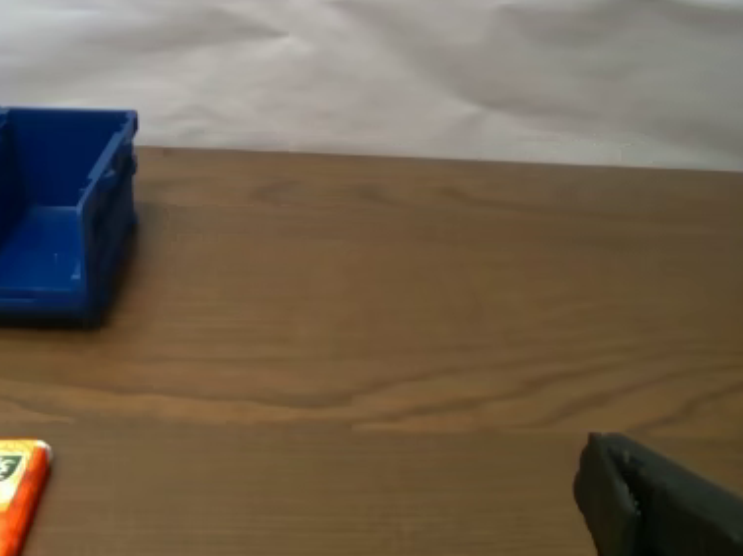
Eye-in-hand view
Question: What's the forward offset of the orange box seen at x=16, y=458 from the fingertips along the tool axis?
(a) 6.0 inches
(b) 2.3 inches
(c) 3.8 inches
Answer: c

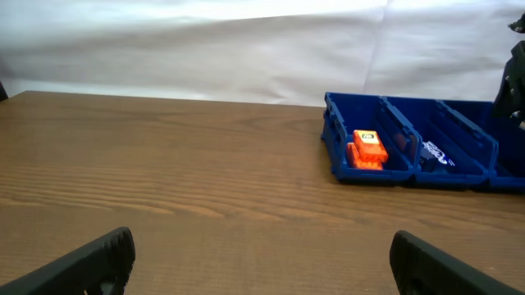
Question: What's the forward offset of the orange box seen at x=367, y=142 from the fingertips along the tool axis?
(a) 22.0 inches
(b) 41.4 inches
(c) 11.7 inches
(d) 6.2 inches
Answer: c

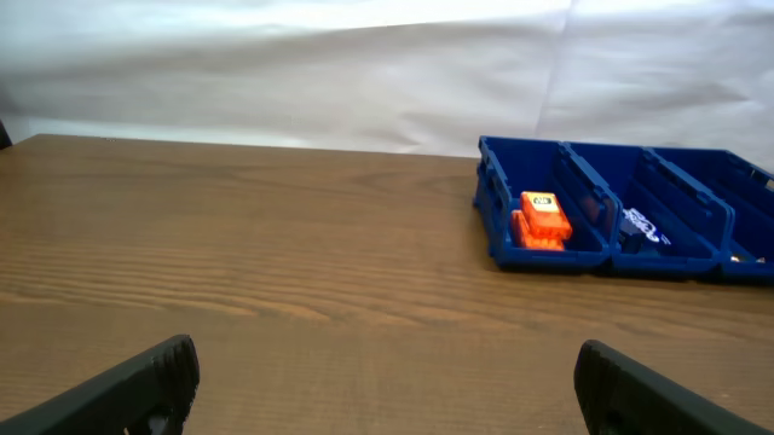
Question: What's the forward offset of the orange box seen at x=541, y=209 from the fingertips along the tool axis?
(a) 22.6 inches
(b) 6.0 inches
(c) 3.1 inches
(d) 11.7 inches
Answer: d

